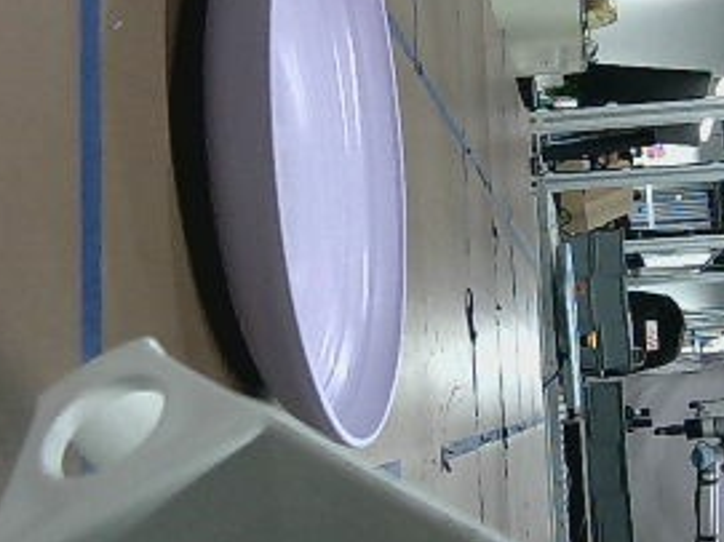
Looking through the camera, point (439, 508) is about 17 centimetres away.
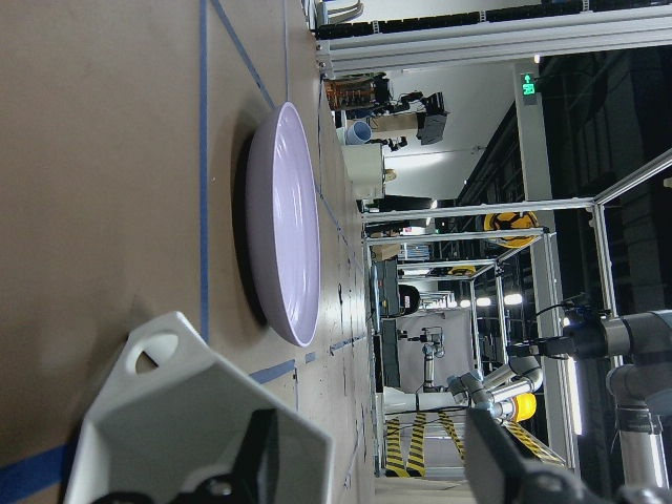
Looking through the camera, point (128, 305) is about 18 centimetres away.
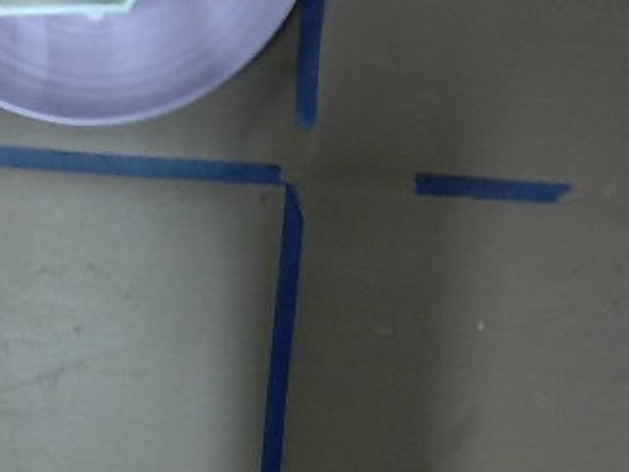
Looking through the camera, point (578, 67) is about 42 centimetres away.
